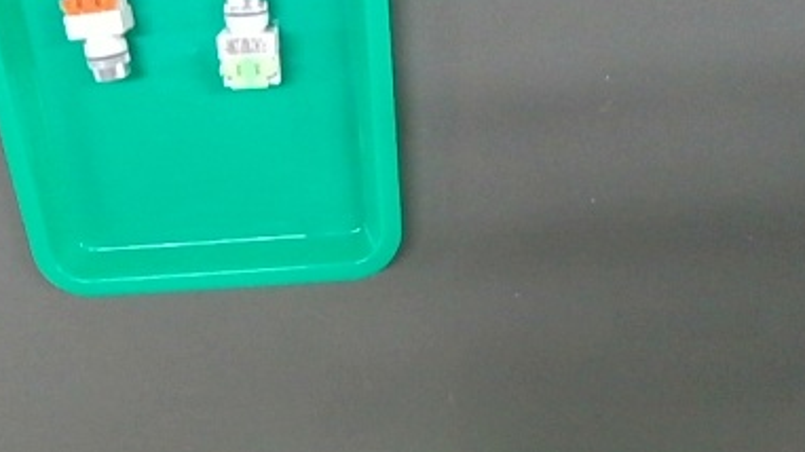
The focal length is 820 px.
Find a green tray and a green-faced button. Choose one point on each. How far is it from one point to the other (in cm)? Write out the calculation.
Green tray: at (184, 184), depth ≈ 58.8 cm
Green-faced button: at (248, 47), depth ≈ 51.7 cm
Difference in the image plane ≈ 9.5 cm
Depth difference = 58.8 - 51.7 = 7.1 cm
Distance = sqrt(difference in the image plane^2 + depth difference^2) = sqrt(9.5^2 + 7.1^2) = 11.9 cm
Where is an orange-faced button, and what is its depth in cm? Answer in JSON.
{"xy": [94, 22], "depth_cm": 51.6}
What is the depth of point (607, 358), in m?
0.630
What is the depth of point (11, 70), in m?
0.541
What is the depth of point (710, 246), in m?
0.587
